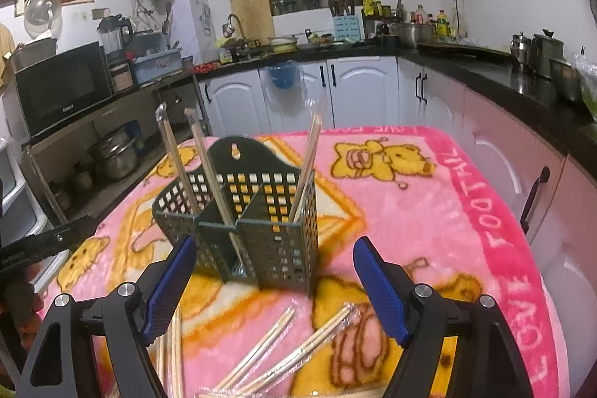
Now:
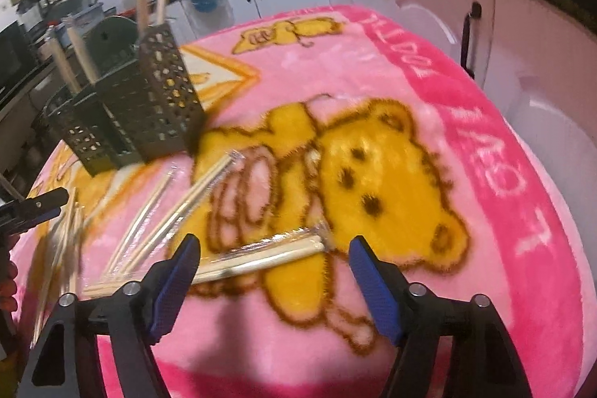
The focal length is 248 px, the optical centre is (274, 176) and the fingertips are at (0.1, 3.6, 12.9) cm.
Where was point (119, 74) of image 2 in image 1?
[268, 226]
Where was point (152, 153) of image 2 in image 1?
[269, 283]
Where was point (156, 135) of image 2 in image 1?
[282, 274]
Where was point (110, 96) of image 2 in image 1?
[249, 235]
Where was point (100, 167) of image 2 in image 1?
[202, 272]
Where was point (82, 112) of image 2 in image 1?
[206, 231]
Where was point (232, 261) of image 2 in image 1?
[349, 395]
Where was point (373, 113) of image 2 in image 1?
[457, 287]
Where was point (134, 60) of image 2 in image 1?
[292, 224]
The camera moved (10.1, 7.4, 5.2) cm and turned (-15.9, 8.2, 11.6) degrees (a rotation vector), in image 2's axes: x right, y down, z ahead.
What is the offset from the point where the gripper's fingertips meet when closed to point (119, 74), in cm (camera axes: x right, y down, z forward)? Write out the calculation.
In image 1: (268, 226)
Lens distortion: too large to triangulate
Depth by eye ≈ 16.6 cm
Right of the camera ≈ -13.1 cm
Down from the camera ≈ -8.7 cm
From the fingertips = (right, down, depth) - fingertips = (-13.1, -8.7, 16.6) - (0.1, 3.6, 12.9) = (-13.2, -12.3, 3.7) cm
Between the fingers? no
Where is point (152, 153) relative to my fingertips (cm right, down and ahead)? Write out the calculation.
In image 1: (269, 283)
Lens distortion: too large to triangulate
Depth by eye ≈ 23.9 cm
Right of the camera ≈ -13.0 cm
Down from the camera ≈ -2.4 cm
From the fingertips = (right, down, depth) - fingertips = (-13.0, -2.4, 23.9) - (0.1, 3.6, 12.9) = (-13.1, -6.0, 11.0) cm
Between the fingers? no
